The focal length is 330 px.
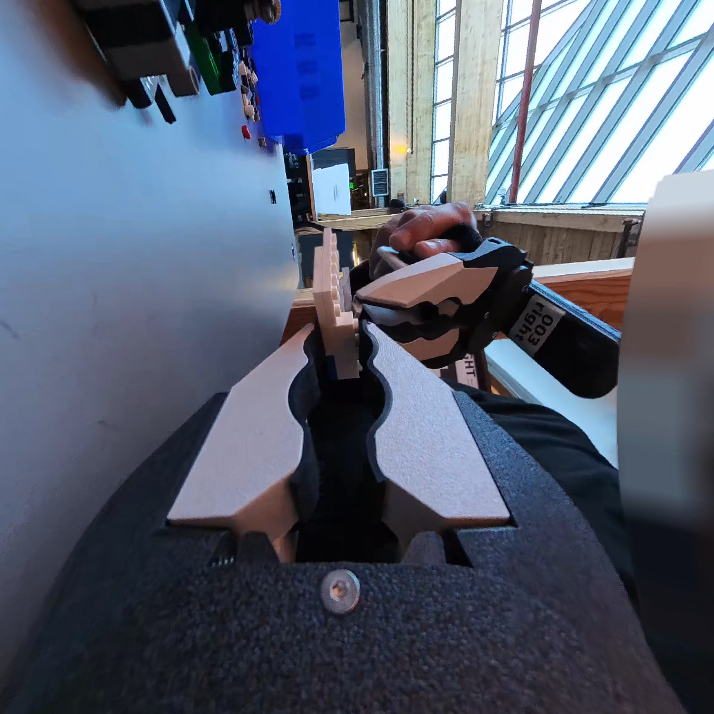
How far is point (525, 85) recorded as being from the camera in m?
4.826

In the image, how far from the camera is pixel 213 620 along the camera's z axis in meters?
0.045

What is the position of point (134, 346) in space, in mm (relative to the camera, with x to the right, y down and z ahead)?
(-70, -3, 100)

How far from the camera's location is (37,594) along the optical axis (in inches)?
2.38

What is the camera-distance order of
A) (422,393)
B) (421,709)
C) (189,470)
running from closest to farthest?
(421,709), (189,470), (422,393)

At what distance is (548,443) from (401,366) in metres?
0.290

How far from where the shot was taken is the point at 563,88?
5.067m

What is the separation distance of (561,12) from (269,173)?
7.276m

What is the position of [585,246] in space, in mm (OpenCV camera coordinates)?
(2196, -1058, 3289)

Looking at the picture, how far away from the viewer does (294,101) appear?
40.2 cm

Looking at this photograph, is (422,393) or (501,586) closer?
(501,586)

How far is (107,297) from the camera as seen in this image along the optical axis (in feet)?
0.297

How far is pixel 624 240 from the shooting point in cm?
251.4

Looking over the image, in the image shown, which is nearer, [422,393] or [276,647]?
[276,647]

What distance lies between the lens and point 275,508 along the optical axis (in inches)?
2.60

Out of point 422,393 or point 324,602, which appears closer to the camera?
point 324,602

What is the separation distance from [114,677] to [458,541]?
0.178ft

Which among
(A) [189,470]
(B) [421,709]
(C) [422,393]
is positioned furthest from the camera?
(C) [422,393]

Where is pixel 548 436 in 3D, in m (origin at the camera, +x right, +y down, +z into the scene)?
(0.191, 0.081, 0.336)

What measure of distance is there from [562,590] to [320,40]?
0.513 meters

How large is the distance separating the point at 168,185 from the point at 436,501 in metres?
0.154

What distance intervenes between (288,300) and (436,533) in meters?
0.451

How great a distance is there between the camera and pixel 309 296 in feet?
3.142
